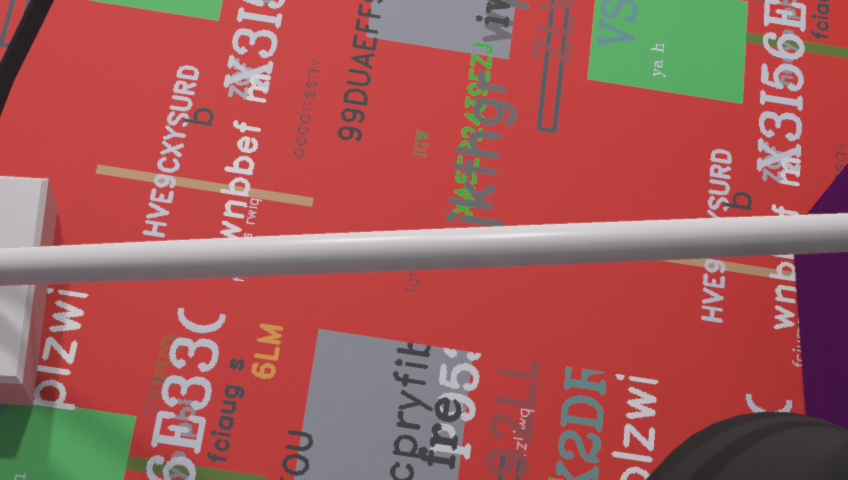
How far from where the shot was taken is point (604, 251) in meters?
0.333

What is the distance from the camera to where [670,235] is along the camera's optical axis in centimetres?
33.5

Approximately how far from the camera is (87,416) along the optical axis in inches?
21.55

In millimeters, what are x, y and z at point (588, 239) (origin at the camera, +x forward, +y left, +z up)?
(332, -35, 0)

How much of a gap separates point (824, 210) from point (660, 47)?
105 mm

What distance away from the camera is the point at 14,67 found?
48.2cm

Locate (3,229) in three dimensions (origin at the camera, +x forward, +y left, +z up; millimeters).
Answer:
(540, 146, 4)

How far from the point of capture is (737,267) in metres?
0.593

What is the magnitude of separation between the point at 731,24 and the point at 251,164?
8.04 inches

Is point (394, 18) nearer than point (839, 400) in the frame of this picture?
No

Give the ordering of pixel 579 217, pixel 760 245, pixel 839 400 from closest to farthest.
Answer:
pixel 760 245
pixel 839 400
pixel 579 217

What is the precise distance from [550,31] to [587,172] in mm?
63

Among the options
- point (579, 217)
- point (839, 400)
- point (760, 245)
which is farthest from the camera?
point (579, 217)

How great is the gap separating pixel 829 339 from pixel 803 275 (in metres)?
0.039

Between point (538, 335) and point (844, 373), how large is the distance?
11.0 centimetres

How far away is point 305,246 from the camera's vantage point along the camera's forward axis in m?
0.334

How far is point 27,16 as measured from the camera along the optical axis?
18.54 inches

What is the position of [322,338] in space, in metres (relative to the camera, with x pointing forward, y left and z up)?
(0.566, 0.037, -0.036)

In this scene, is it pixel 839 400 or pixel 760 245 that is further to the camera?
pixel 839 400

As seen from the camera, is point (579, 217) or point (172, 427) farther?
point (579, 217)

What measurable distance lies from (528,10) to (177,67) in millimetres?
142

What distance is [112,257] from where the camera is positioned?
347 millimetres

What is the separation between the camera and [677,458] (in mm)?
363
